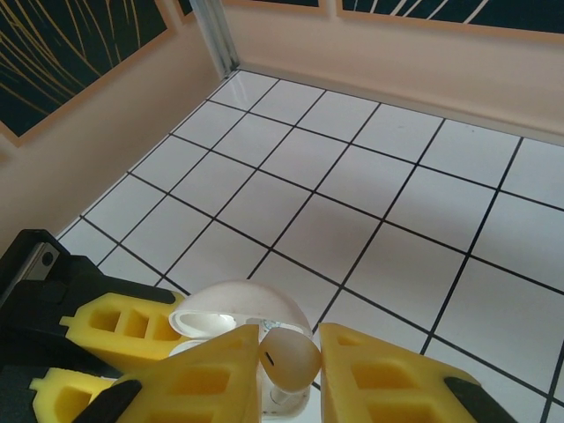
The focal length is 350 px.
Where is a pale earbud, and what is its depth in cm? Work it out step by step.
Location: (291, 359)
Endpoints: (281, 328), (300, 391)
Span in the image = √((300 - 281)² + (391 - 328)²) = 66 px
Actual span ≈ 1.6 cm
Depth = focal length × actual span / span in the image = 350 × 1.6 / 66 = 8.5 cm
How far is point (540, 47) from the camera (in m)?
0.406
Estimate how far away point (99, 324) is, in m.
0.128
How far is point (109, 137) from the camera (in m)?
0.603
